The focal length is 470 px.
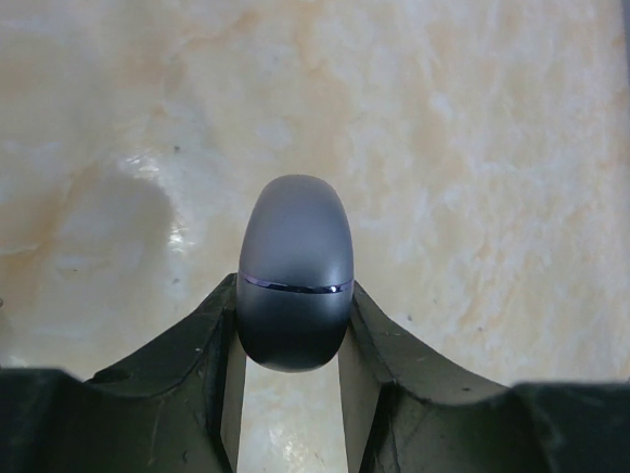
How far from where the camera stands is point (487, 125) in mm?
332

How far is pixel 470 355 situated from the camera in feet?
1.137

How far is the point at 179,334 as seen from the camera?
3.71 inches

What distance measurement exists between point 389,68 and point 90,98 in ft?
0.538

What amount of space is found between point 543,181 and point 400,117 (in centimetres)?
18.1

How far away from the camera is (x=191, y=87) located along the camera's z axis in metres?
0.192

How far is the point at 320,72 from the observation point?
0.768 feet

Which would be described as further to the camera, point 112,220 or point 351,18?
point 351,18

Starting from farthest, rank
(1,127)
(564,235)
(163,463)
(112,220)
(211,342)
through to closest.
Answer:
(564,235), (112,220), (1,127), (211,342), (163,463)

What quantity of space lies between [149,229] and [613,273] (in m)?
0.497

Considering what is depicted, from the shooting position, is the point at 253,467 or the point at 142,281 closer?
the point at 142,281

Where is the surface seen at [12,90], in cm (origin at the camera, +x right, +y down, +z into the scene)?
(-10.3, -4.9, 15.2)

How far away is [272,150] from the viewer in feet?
0.725

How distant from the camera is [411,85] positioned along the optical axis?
277mm

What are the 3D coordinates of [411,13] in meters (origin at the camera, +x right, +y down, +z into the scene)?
(0.056, -0.129, 0.272)

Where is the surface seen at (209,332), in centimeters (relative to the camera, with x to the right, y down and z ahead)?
(-2.2, 2.0, 9.5)

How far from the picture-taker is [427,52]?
0.284 metres

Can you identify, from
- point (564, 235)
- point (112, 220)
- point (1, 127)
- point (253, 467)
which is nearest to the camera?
point (1, 127)

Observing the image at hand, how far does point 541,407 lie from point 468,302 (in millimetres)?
321

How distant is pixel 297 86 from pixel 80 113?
102 mm

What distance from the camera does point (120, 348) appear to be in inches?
7.28

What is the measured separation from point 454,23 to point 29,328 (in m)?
0.288
